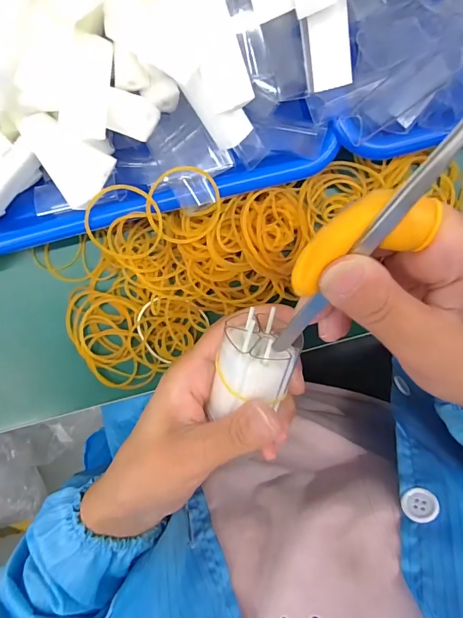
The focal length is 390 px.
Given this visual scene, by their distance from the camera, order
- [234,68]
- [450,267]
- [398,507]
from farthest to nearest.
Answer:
[398,507] → [234,68] → [450,267]

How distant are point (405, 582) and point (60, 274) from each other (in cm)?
27.7

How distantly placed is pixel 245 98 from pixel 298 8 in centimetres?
4.0

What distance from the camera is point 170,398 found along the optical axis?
0.677 feet

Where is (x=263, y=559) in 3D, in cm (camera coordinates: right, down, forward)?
(1.9, 14.5, 22.3)

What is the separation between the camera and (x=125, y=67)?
188 millimetres

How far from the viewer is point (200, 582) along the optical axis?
0.211 metres

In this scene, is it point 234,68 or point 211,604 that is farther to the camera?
point 211,604

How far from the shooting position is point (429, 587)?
196 millimetres

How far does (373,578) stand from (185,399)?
13.9 cm

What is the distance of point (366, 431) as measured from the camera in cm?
34.9

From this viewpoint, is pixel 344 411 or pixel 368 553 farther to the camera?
pixel 344 411

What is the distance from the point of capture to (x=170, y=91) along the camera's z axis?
7.78 inches

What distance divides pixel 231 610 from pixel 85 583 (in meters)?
0.096

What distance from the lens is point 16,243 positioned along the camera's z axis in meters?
0.250

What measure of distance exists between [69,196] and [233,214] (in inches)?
3.69

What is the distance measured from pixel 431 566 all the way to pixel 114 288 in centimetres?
24.6

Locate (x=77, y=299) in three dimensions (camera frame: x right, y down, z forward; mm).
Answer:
(-108, -6, 270)

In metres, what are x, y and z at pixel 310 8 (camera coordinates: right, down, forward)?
(0.034, -0.128, 0.164)

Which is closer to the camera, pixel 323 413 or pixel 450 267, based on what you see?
pixel 450 267

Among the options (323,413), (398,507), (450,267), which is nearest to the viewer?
(450,267)

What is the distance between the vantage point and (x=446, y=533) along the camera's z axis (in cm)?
21.2

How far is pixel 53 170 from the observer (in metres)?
0.211
